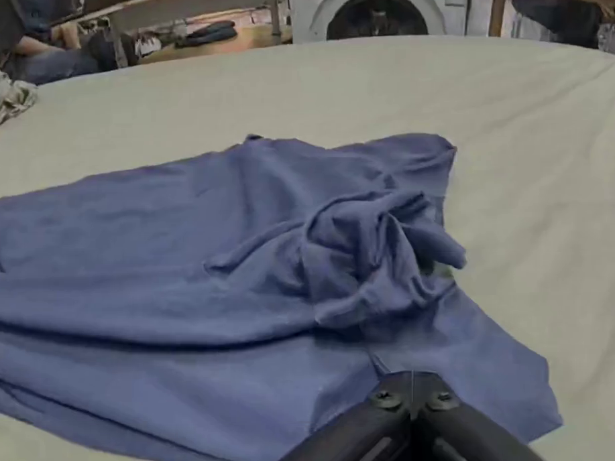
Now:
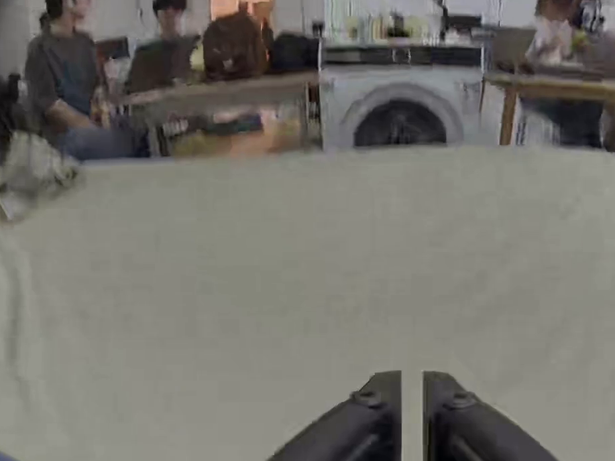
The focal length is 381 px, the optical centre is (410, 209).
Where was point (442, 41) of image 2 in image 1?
out of view
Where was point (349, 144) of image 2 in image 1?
[321, 39]
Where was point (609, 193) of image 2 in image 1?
[606, 88]
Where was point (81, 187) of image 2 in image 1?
[33, 108]
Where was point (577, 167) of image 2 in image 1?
[569, 60]
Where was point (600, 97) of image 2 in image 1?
[598, 0]
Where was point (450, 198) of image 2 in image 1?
[416, 83]
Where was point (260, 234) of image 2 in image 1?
[191, 128]
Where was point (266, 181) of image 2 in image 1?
[215, 78]
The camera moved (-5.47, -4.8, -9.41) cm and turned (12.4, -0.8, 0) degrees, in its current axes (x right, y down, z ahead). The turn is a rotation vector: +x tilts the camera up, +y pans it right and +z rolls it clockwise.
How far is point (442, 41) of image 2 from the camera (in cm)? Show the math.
In image 1: out of view, so can't triangulate
Estimated depth ≈ 125.7 cm
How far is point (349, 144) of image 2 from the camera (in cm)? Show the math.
In image 1: (321, 39)
Lens distortion: too large to triangulate
Estimated depth ≈ 140.2 cm
